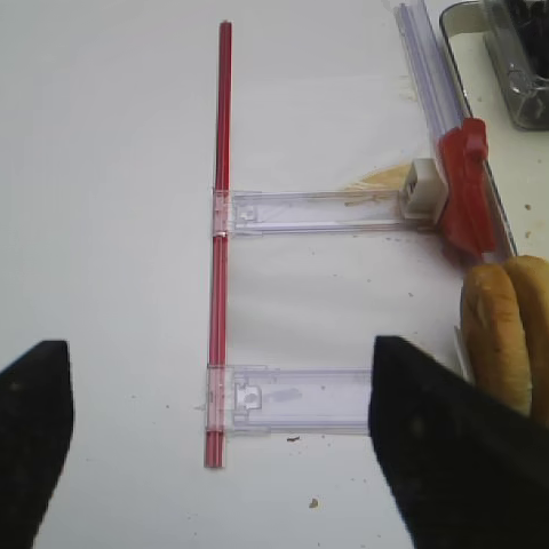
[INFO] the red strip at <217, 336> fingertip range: 24 centimeters
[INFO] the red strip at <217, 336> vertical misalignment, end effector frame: 11 centimeters down
